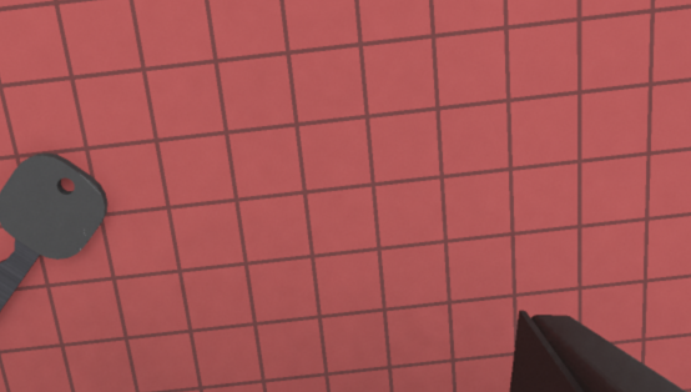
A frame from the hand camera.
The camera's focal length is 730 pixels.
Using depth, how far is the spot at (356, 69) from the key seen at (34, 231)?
I get 84 millimetres.
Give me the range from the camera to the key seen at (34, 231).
Its depth is about 168 millimetres.
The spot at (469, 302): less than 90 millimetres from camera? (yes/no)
no
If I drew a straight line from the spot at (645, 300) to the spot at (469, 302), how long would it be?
Looks like 44 millimetres.
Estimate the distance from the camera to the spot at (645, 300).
The spot at (645, 300) sits about 186 millimetres away.
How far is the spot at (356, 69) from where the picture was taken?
That's 166 millimetres.
